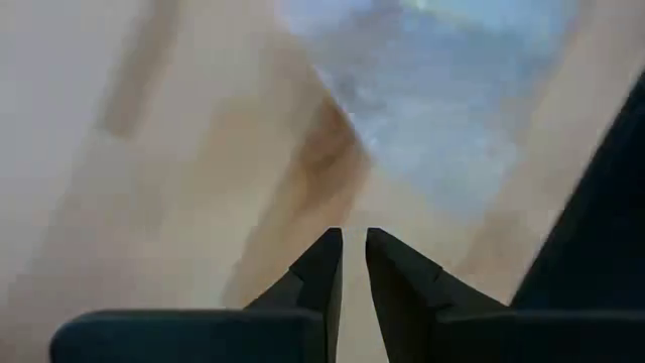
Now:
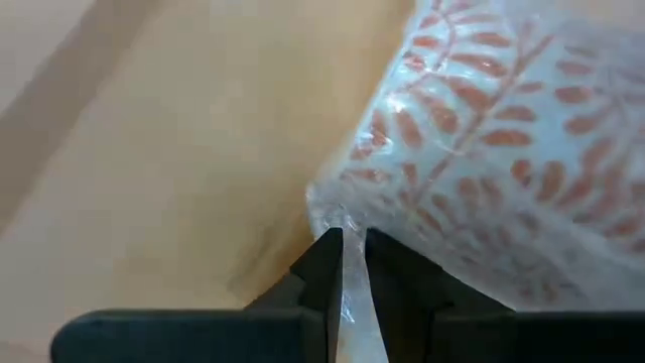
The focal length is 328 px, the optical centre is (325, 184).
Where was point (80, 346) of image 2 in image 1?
on the gripper
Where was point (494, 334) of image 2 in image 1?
on the gripper
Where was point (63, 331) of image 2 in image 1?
on the gripper
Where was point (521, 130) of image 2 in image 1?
out of view
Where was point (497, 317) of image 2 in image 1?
on the gripper
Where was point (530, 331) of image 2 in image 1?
on the gripper
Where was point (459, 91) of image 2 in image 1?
out of view
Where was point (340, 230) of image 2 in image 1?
on the gripper
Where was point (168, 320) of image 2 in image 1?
on the gripper
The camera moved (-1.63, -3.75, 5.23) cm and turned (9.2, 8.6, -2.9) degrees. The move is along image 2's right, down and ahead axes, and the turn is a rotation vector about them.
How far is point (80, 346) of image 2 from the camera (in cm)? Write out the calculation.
Match in image 1: it moves with the camera, so can't triangulate
Estimated depth ≈ 3.5 cm
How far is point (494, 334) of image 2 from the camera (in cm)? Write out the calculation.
Match in image 1: it moves with the camera, so can't triangulate
Estimated depth ≈ 4.0 cm
